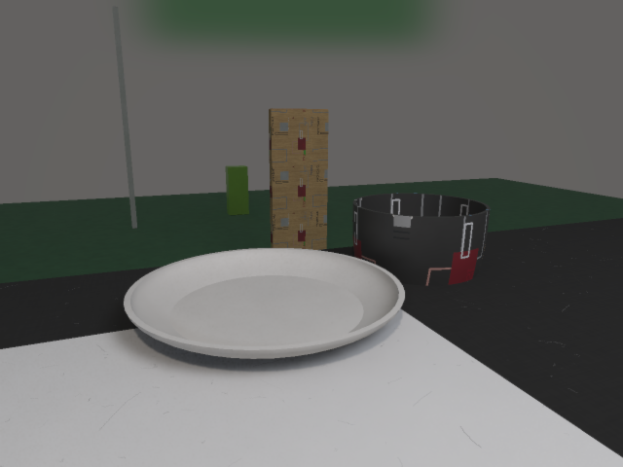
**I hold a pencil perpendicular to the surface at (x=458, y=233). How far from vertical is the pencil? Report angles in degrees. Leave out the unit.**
89

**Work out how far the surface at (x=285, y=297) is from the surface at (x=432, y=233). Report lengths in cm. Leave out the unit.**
14.8

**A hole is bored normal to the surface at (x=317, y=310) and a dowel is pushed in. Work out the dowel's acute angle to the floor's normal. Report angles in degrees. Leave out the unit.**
0

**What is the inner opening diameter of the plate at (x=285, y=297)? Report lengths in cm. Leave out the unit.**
21.1

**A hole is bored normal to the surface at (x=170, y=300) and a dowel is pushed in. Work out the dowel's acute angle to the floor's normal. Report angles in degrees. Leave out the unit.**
23

